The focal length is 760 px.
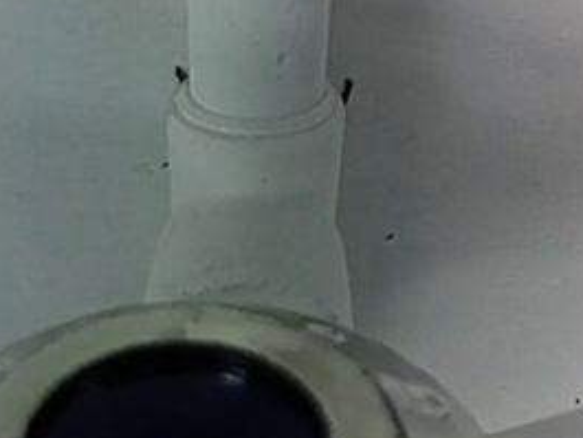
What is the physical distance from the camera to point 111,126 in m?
0.15

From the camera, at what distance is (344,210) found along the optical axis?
7.39 inches

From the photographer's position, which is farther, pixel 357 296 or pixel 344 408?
pixel 357 296

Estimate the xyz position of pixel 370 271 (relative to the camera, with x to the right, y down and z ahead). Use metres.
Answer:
(0.021, 0.014, 0.203)

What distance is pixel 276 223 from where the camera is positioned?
5.70 inches

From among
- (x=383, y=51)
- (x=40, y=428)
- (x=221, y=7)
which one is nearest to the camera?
(x=40, y=428)

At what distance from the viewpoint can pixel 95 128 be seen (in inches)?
5.91

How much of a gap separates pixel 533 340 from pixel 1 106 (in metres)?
0.19

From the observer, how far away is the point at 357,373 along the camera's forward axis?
9.1 cm

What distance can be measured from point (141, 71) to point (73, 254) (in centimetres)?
4.5

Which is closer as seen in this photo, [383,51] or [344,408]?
[344,408]

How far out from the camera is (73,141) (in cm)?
15.0

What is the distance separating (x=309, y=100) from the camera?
0.15 metres

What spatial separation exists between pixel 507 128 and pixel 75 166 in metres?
0.11

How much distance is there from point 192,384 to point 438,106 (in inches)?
4.57

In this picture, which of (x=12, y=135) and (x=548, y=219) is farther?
(x=548, y=219)

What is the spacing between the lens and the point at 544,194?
215mm

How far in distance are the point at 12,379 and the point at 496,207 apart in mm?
155

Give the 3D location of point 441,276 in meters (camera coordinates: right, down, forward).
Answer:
(0.043, 0.016, 0.215)

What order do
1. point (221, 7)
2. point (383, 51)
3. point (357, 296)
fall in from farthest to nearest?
1. point (357, 296)
2. point (383, 51)
3. point (221, 7)

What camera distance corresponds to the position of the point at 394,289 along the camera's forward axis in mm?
211

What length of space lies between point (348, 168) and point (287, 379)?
3.95 inches

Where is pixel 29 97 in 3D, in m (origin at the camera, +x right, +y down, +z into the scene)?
(-0.051, -0.024, 0.141)
